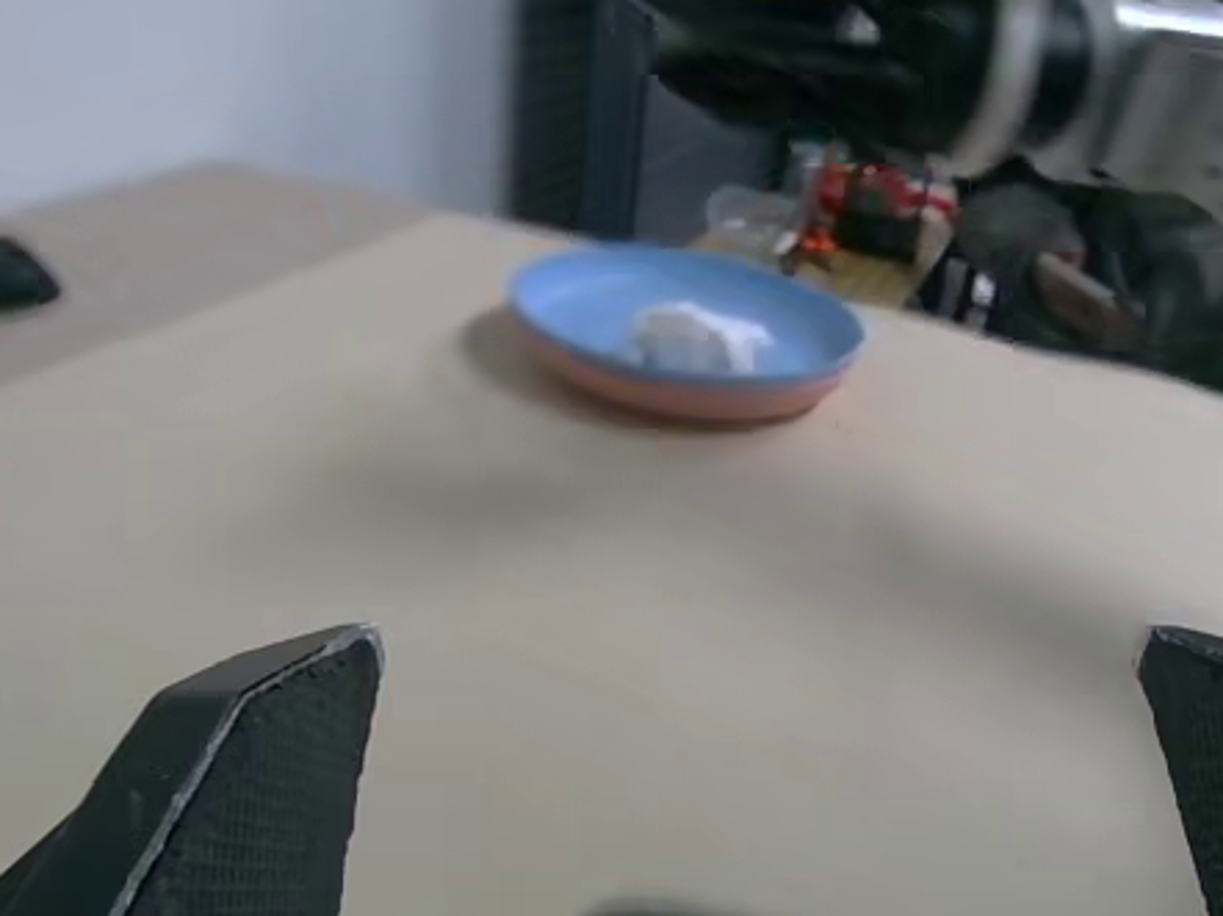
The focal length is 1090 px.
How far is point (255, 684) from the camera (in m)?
0.079
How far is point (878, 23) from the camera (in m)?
0.336
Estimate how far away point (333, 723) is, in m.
0.091
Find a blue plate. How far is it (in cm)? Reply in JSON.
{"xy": [623, 286], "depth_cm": 66.2}
